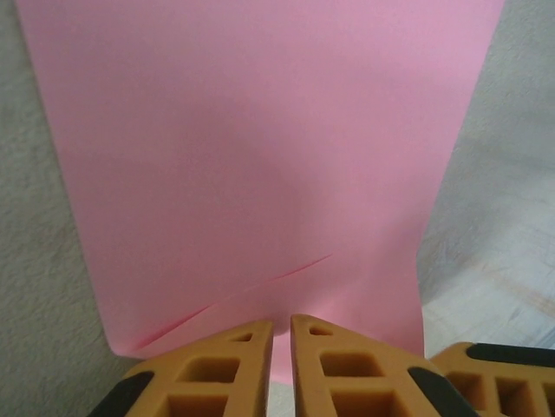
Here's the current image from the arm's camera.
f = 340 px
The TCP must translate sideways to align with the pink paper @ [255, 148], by 0.5 cm to the left.
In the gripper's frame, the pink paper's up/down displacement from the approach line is 5.2 cm up.
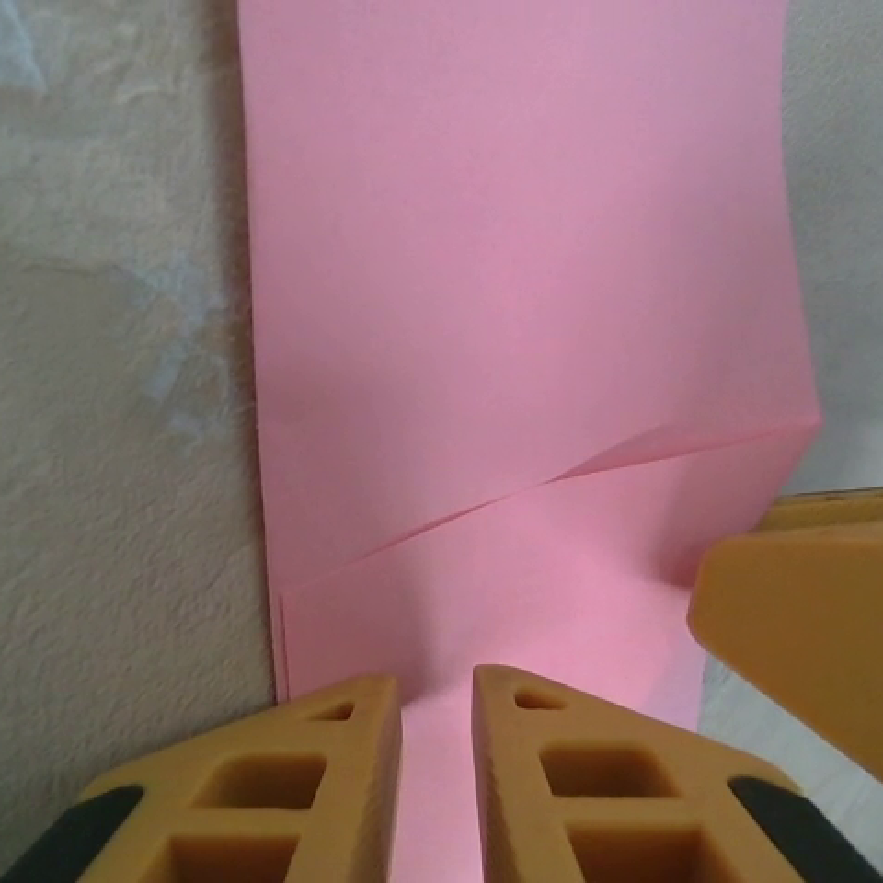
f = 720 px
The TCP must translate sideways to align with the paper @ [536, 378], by 1.4 cm to the right.
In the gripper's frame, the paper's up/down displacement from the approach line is 3.7 cm up.
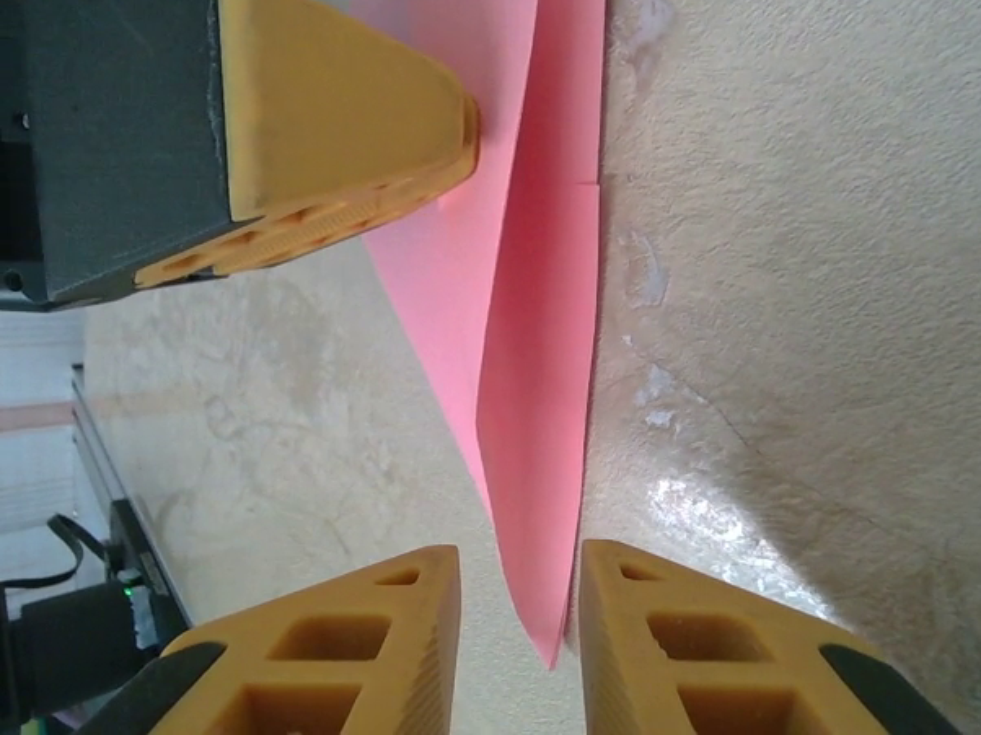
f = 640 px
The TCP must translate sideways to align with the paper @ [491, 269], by 0.7 cm to the left.
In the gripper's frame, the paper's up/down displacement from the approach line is 2.2 cm up.
